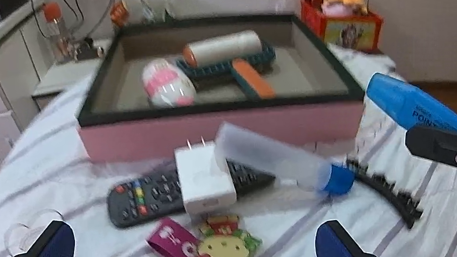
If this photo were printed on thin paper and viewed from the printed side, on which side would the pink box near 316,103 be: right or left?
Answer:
right
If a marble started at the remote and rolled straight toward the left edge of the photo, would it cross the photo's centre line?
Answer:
no
